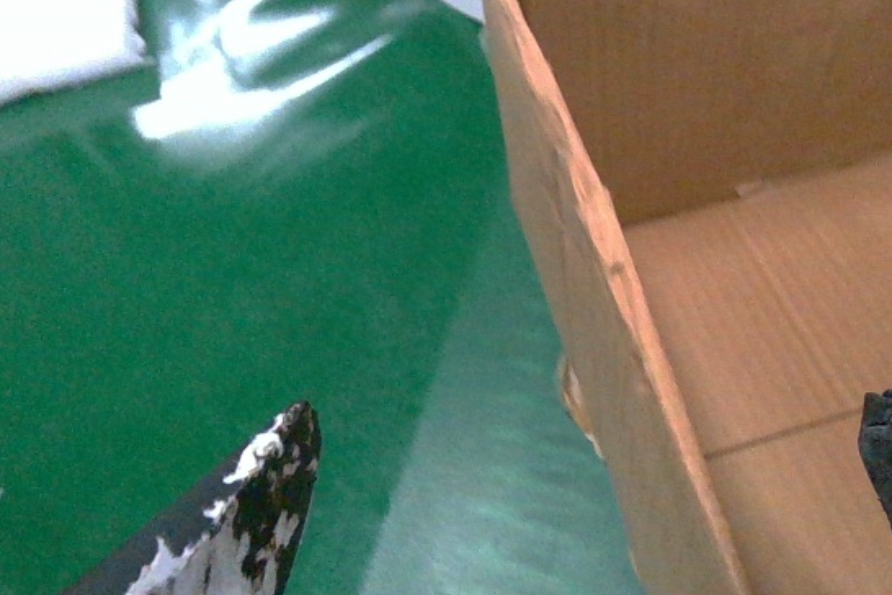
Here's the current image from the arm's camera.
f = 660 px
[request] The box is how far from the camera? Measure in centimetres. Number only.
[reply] 33.4
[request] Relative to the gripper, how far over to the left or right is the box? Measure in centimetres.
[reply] 11.1 right
